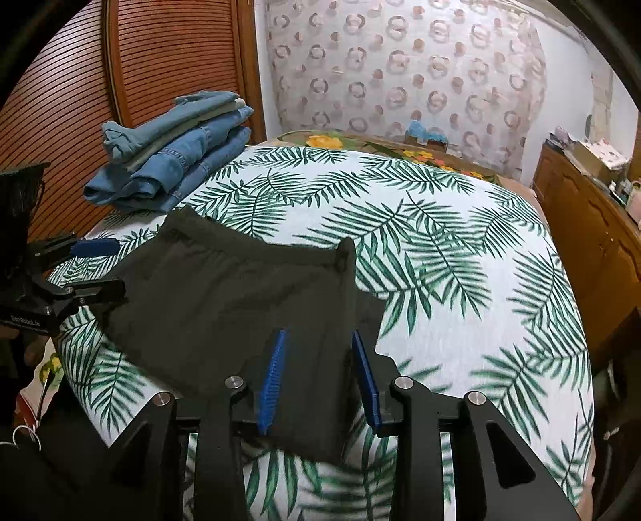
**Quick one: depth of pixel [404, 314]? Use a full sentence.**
From the viewpoint of this photo, pixel [404, 314] is 174 millimetres away.

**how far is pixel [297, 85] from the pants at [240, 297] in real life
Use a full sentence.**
The straight-line distance between the pants at [240, 297] and pixel [297, 85] is 2212 millimetres.

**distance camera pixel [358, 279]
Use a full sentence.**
The distance from the camera to pixel [358, 279] comes out to 199 millimetres.

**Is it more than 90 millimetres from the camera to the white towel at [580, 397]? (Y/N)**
I can't answer that: there isn't a white towel in the photo.

